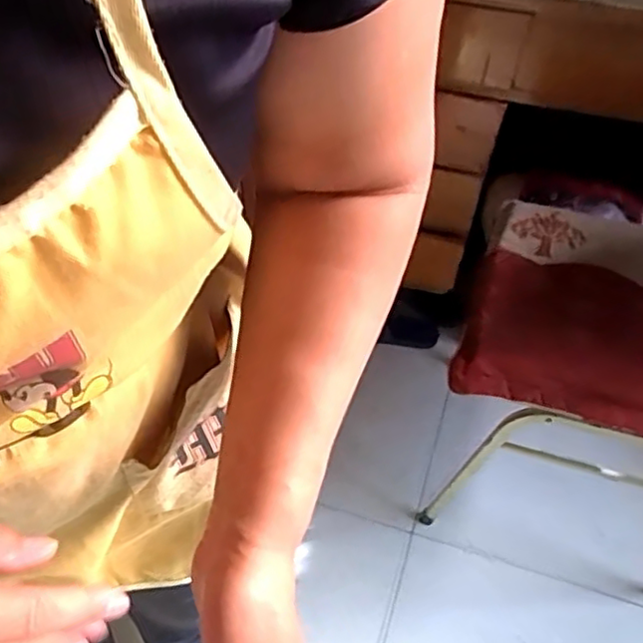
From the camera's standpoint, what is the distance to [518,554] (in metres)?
1.28

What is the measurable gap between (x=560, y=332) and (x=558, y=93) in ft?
1.75

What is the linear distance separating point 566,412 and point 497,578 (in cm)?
45.4

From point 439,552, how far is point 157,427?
3.303 feet

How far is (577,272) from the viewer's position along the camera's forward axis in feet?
3.63

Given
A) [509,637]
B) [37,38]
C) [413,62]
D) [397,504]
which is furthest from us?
[397,504]

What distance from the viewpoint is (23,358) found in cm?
18.4

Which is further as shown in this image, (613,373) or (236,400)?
(613,373)

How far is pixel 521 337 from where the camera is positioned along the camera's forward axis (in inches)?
40.24

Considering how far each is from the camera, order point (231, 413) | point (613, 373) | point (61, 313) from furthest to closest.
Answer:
point (613, 373) > point (231, 413) > point (61, 313)

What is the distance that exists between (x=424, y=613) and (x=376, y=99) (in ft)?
3.53

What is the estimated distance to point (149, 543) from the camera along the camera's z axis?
0.52 m

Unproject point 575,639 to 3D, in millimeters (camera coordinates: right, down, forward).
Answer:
(458, 580, 1159)

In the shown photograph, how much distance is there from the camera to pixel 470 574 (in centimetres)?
122.4

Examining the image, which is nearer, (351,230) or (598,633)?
(351,230)

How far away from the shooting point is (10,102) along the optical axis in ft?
0.52

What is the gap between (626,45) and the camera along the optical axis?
49.23 inches

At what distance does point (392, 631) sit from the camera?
1.12 m

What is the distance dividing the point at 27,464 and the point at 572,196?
1.29m

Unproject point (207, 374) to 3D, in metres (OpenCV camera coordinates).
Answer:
(-0.070, 0.034, 0.392)

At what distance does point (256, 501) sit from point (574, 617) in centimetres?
110.0

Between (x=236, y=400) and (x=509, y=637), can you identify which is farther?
(x=509, y=637)

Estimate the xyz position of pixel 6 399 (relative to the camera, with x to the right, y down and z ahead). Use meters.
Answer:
(-0.112, 0.028, 0.222)
